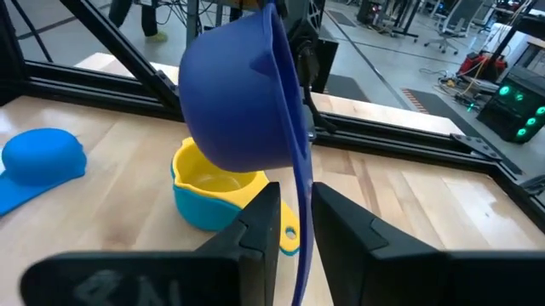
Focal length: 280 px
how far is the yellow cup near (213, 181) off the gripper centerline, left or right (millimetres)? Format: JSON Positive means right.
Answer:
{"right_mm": -74}
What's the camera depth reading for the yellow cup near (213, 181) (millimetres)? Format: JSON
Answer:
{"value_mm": 290}
